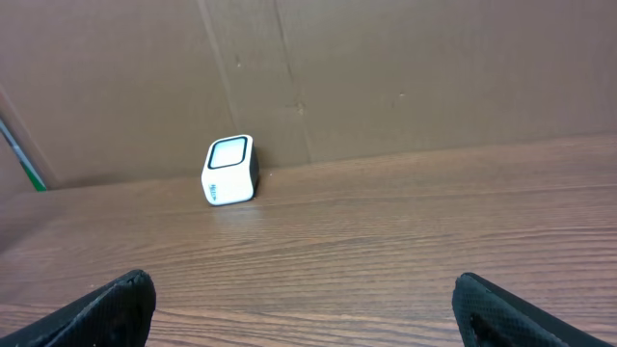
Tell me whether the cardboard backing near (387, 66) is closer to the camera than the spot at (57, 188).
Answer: Yep
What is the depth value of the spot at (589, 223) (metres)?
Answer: 0.343 metres
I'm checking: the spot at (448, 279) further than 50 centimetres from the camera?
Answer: Nope
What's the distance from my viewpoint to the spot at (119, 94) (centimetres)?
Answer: 70.2 centimetres
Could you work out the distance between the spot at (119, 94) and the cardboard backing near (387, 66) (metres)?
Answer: 0.586 metres
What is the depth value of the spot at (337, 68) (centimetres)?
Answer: 56.6 centimetres
